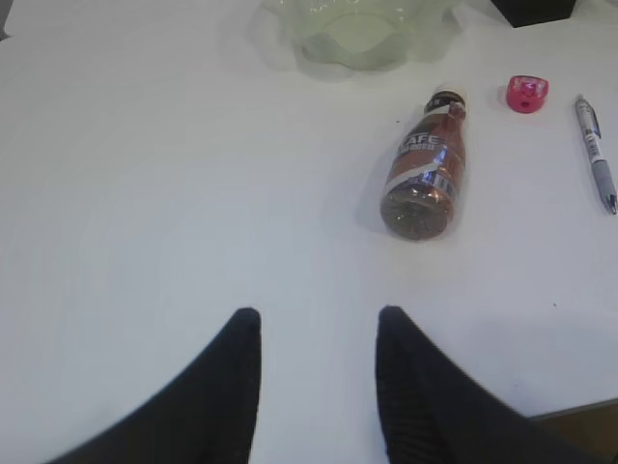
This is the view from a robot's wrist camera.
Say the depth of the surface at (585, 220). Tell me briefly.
The camera is 15.7in from the surface at (585, 220).
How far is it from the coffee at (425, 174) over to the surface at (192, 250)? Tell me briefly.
roughly 8.1in
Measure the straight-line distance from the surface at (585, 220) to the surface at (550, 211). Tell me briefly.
About 1.1in.
